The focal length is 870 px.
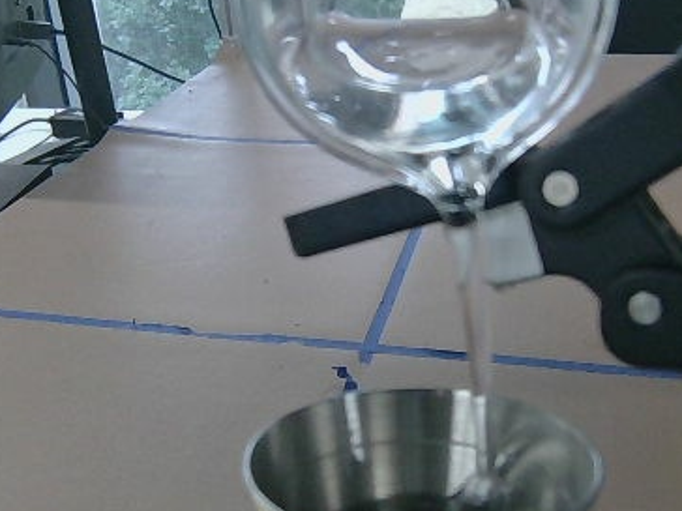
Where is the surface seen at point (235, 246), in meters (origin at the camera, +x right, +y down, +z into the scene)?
(-0.090, -0.008, 0.746)

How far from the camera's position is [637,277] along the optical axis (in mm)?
119

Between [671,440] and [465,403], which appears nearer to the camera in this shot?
[465,403]

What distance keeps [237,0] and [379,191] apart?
0.035 meters

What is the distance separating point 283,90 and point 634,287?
0.184 ft

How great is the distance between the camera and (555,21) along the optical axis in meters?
0.128

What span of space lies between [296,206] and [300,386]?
29.1 cm

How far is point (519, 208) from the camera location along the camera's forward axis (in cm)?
12.5

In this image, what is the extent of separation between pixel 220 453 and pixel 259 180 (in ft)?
1.388

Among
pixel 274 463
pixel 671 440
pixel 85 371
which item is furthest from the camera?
pixel 85 371

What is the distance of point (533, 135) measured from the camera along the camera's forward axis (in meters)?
0.124

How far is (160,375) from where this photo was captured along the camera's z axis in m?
0.573

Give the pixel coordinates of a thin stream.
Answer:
(478,332)

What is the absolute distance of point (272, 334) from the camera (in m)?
0.614

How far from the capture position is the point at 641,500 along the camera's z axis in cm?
44.5

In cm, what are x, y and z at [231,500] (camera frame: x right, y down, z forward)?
(-5.9, 13.2, 46.3)

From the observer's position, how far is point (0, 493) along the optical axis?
477mm

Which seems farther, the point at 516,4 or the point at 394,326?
the point at 394,326
